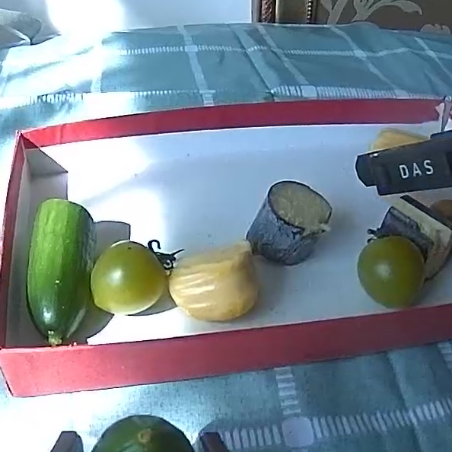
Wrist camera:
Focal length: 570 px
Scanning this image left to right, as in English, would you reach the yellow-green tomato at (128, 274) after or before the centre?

before

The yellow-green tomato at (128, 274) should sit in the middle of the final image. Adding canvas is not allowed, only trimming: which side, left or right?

right

